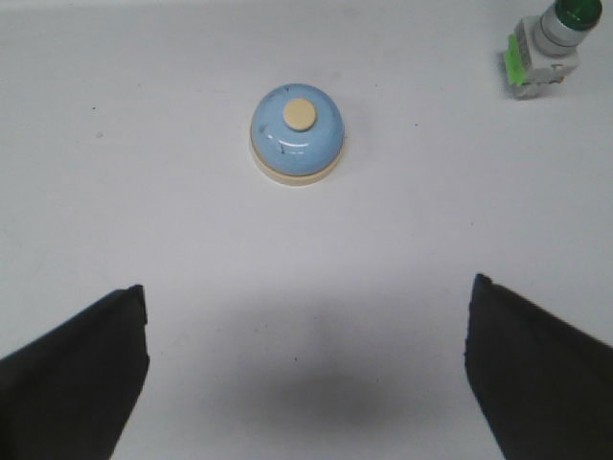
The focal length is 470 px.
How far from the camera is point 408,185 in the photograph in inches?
12.46

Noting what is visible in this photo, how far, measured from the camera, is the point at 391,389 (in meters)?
0.284

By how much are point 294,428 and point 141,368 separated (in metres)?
0.204

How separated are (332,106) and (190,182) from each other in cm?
10.4

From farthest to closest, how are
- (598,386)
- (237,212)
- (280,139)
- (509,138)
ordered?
(509,138) → (237,212) → (280,139) → (598,386)

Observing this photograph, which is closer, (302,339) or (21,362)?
(21,362)

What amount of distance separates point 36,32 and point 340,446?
0.333 metres

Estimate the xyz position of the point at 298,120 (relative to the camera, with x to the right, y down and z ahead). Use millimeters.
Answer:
(-5, -53, 280)

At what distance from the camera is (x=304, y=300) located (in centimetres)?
29.4

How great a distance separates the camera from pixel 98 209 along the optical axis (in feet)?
0.976

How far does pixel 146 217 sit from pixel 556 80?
0.915 feet

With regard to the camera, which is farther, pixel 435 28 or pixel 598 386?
pixel 435 28

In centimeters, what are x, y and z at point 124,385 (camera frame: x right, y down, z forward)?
(-3.5, 3.3, 9.0)

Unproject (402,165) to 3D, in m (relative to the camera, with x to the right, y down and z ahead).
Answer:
(0.065, -0.030, 0.320)

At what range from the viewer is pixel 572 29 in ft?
0.868

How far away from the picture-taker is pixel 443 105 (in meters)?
0.332

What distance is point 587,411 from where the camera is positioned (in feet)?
0.223

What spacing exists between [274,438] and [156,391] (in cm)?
7.4

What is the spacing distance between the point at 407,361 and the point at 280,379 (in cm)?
7.8

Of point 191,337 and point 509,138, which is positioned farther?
point 509,138

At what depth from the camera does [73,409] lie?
7.4 centimetres

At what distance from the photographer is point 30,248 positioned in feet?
0.947

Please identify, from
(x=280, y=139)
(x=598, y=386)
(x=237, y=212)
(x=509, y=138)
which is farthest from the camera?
(x=509, y=138)
